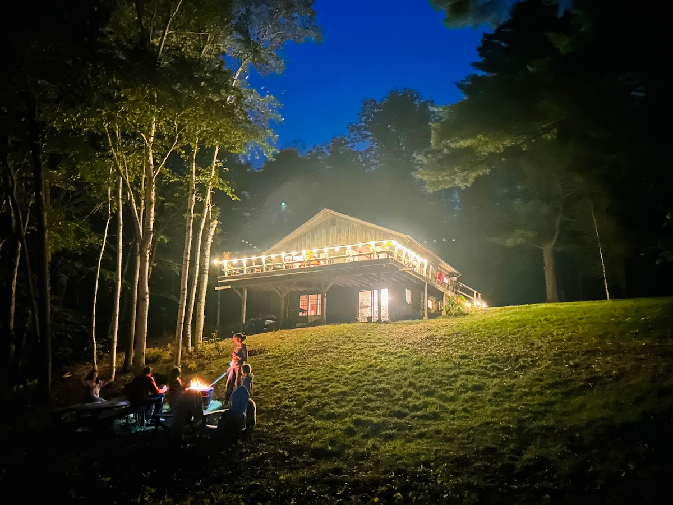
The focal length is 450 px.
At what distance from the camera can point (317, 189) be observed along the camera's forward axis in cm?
4744

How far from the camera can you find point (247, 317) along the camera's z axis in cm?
3597

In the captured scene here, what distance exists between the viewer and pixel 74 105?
11.9 metres

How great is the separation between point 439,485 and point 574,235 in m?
31.2

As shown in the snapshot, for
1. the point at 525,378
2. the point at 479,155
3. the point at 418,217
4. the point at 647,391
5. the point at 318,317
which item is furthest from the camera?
the point at 418,217

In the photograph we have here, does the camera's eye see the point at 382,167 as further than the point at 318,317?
Yes

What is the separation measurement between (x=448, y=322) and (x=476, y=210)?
79.5 feet

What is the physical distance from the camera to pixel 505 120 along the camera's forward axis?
36.6 feet

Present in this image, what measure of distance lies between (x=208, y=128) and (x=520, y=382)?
1147cm

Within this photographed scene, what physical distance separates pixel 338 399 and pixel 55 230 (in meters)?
12.1

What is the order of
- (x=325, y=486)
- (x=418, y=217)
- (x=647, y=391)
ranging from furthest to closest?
(x=418, y=217) → (x=647, y=391) → (x=325, y=486)

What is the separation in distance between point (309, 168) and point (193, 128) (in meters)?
33.8

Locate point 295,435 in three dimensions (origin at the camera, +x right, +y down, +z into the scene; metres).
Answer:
(-0.78, 3.45, 8.45)

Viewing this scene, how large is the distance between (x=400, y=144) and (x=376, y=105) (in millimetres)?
6112

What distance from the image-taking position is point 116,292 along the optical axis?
48.2ft

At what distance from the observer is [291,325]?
25922 mm

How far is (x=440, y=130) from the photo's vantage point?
12789 mm

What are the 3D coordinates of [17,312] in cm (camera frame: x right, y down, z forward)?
(-1355, 256, 1903)

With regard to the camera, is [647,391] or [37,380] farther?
[37,380]

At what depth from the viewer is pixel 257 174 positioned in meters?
44.3

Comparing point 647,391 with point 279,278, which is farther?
point 279,278

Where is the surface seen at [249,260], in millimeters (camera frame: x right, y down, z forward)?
(-4868, 457, 25203)

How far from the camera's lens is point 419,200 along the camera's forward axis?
4616 centimetres
